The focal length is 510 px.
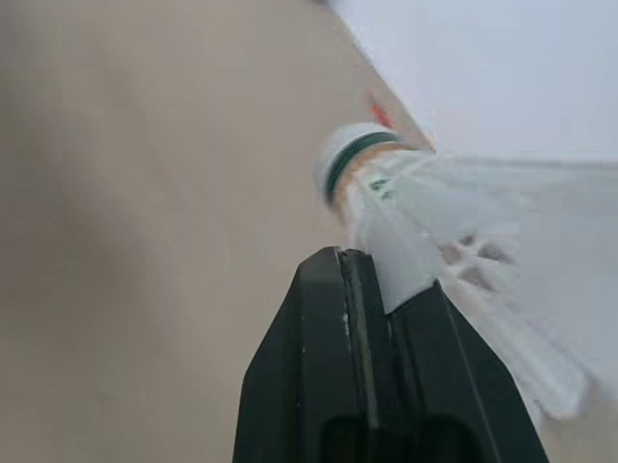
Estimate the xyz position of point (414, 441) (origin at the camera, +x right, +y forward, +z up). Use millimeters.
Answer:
(12, 60, -24)

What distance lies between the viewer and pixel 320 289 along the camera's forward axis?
7.2cm

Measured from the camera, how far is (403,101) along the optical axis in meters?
0.67

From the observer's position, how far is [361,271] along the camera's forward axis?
0.251ft

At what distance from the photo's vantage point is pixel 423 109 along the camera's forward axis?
2.149 ft

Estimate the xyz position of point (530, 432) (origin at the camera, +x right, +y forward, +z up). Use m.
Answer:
(0.026, 0.059, -0.023)

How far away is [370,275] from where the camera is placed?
0.08 meters

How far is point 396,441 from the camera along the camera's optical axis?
59 millimetres

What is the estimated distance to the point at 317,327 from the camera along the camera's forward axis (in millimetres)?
66

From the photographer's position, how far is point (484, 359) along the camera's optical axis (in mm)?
65

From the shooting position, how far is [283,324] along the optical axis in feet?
0.23

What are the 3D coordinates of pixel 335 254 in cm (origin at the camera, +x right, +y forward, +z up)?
(0.4, 8.0, -0.4)
